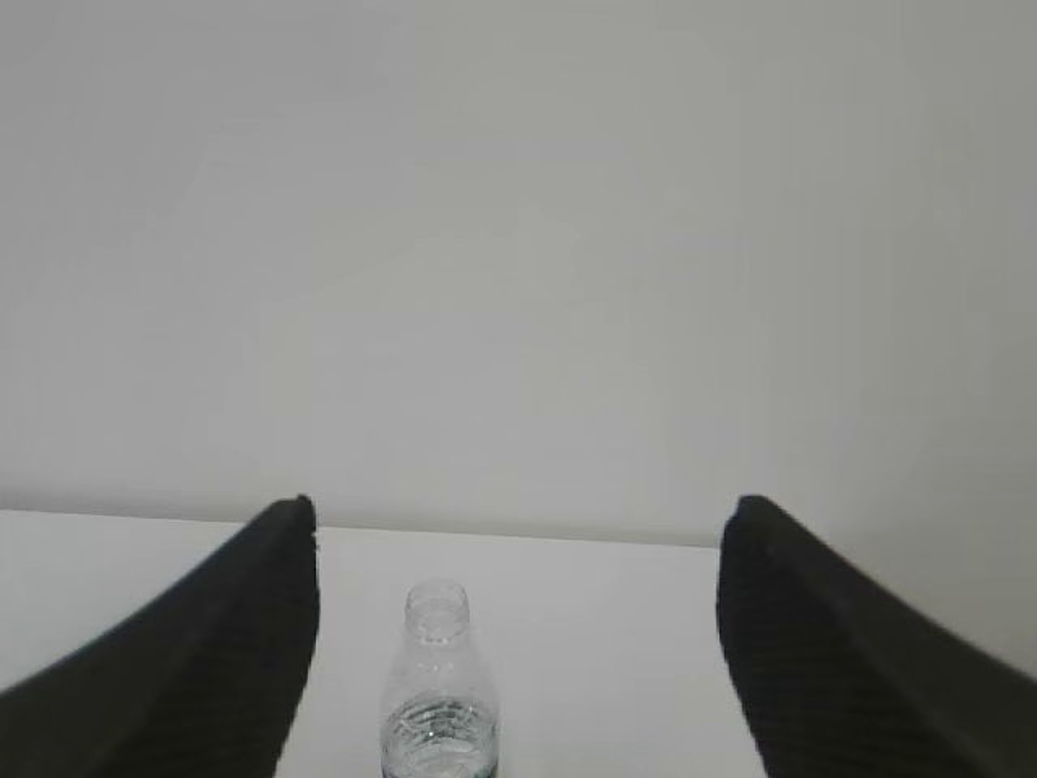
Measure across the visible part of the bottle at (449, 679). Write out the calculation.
Real size: about 4.9 cm
Edges: (388, 679), (490, 679)
Apparent size = 490 - 388 = 102 px
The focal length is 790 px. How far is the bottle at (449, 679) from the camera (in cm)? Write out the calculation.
Distance = focal length * real size / apparent size = 790 * 4.9 / 102 = 38.0 cm
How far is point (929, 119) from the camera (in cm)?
51.6
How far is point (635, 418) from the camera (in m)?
0.636
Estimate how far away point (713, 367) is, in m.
0.608
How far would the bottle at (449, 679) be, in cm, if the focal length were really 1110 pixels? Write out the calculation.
Distance = focal length * real size / apparent size = 1110 * 4.9 / 102 = 53.3 cm
